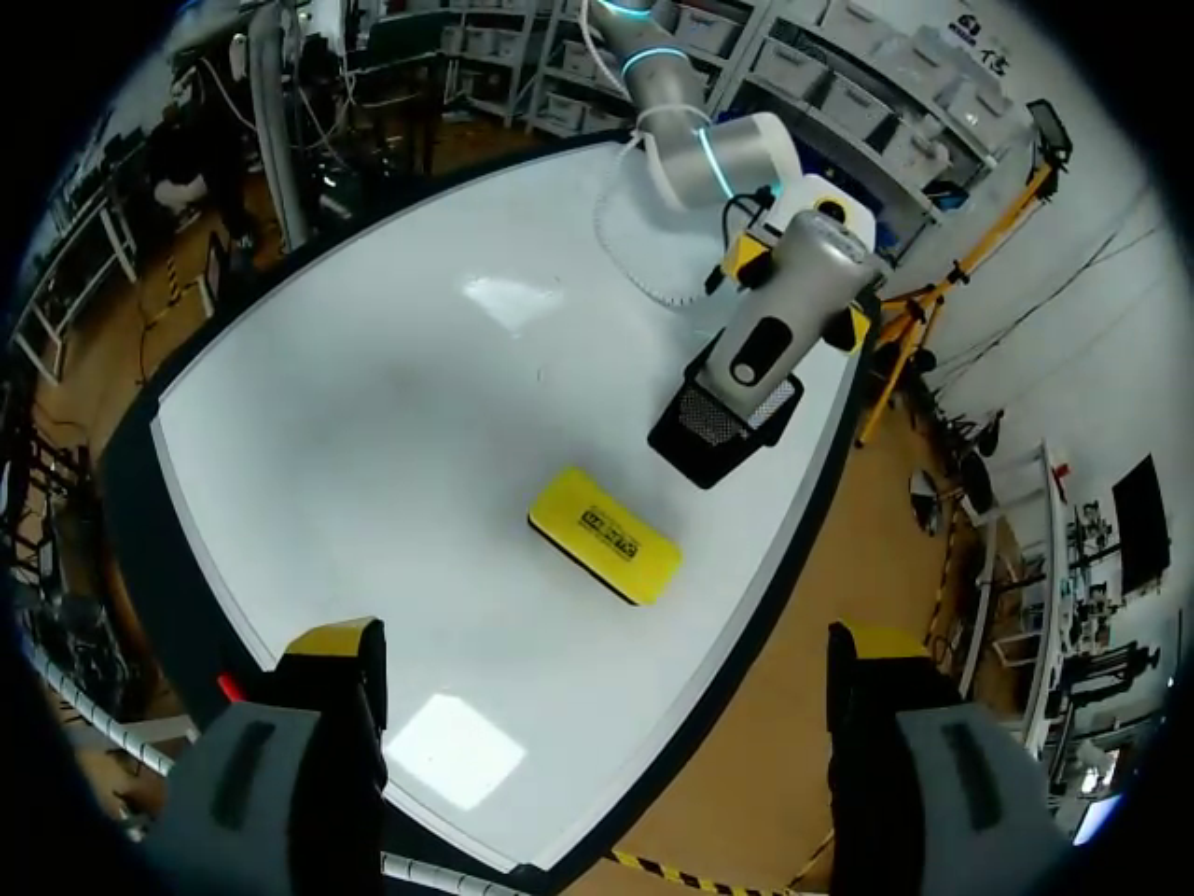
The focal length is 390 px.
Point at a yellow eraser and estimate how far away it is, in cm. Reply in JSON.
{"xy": [573, 514], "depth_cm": 27.0}
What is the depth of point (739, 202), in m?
0.583
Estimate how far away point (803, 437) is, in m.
0.392
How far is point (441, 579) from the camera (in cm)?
25.2
